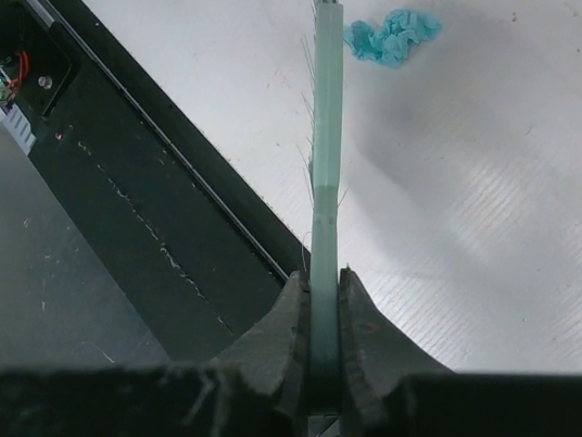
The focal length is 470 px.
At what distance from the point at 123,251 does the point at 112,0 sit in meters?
0.239

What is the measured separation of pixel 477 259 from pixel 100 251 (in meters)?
0.348

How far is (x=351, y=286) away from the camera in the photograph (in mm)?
120

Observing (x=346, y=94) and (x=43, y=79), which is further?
(x=43, y=79)

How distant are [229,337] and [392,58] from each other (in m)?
0.254

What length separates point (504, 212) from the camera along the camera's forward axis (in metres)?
0.295

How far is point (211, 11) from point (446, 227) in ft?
0.884

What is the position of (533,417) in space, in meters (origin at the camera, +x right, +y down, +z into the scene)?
(0.017, 0.014, 0.030)

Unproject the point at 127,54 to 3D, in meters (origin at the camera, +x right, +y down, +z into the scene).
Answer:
(-0.153, -0.154, 0.458)

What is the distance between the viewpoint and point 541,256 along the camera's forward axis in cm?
28.4

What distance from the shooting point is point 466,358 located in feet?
1.001

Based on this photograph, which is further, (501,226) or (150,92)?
(150,92)

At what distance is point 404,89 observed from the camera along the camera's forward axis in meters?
0.327

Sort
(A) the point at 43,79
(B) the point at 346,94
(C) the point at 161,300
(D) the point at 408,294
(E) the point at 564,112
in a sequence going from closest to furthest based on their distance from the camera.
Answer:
(E) the point at 564,112
(D) the point at 408,294
(B) the point at 346,94
(C) the point at 161,300
(A) the point at 43,79

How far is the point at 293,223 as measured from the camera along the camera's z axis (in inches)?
14.47

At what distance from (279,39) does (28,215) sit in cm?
33.3

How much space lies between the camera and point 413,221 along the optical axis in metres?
0.323

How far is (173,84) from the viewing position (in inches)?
16.75

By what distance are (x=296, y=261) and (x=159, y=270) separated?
5.43 inches

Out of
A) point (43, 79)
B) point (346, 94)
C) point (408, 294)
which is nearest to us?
point (408, 294)

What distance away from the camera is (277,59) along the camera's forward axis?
376 mm

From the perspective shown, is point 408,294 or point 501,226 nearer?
point 501,226

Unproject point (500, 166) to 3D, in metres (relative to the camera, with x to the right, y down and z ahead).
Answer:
(0.137, -0.034, 0.296)
